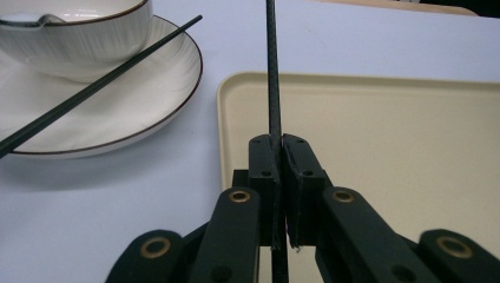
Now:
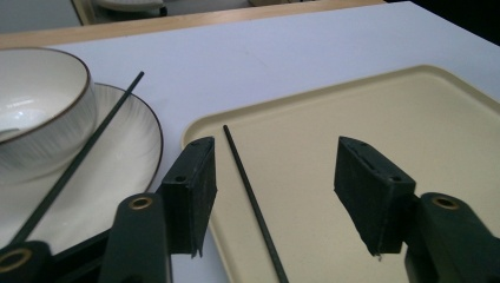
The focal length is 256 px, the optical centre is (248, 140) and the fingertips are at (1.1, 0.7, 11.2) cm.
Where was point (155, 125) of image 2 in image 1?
[197, 65]
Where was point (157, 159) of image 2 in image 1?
[187, 96]
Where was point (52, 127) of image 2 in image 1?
[103, 27]
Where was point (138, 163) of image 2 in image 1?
[171, 95]
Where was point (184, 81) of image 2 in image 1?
[238, 39]
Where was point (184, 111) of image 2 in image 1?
[230, 65]
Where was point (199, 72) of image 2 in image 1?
[256, 34]
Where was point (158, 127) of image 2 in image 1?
[199, 69]
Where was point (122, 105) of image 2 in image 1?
[173, 38]
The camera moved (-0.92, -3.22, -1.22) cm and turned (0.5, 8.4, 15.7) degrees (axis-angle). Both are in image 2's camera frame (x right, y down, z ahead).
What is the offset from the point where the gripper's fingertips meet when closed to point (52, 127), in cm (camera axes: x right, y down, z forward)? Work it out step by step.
In image 1: (103, 27)
Lens distortion: small
Without the rotation = (103, 27) rotated by (-0.5, -8.4, -15.7) degrees = (20, 71)
Disparity in y = 71 - 127 = -56 px
Pixels from centre = 71 - 140 = -69 px
Depth = (focal length * move down - pixels from centre * move ahead) / disparity = (256 * (-3.22) - (-69) * (-1.22)) / (-56) = (-824.32 - 84.18) / (-56) = -908.5 / (-56) = 16.2 cm
Right of the camera: about -12.6 cm
Down from the camera: about -0.8 cm
From the fingertips = (right, down, depth) - fingertips = (-12.6, -0.8, 16.2) - (1.1, 0.7, 11.2) = (-13.7, -1.5, 5.0) cm
Between the fingers? no
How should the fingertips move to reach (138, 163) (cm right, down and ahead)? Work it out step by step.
In image 1: (171, 95)
Lens distortion: small
Without the rotation = (171, 95) rotated by (-0.5, -8.4, -15.7) degrees = (119, 124)
Disparity in y = 124 - 163 = -39 px
Pixels from centre = 124 - 140 = -16 px
Depth = (focal length * move down - pixels from centre * move ahead) / disparity = (256 * (-3.22) - (-16) * (-1.22)) / (-39) = (-824.32 - 19.52) / (-39) = -843.84 / (-39) = 21.6 cm
Right of the camera = (x - centre x) * depth / focal length = (138 - 248) * 21.6 / 256 = -9.3 cm
Down from the camera = (y - centre y) * depth / focal length = (163 - 140) * 21.6 / 256 = 1.9 cm
From the fingertips = (right, down, depth) - fingertips = (-9.3, 1.9, 21.6) - (1.1, 0.7, 11.2) = (-10.4, 1.2, 10.4) cm
Between the fingers? no
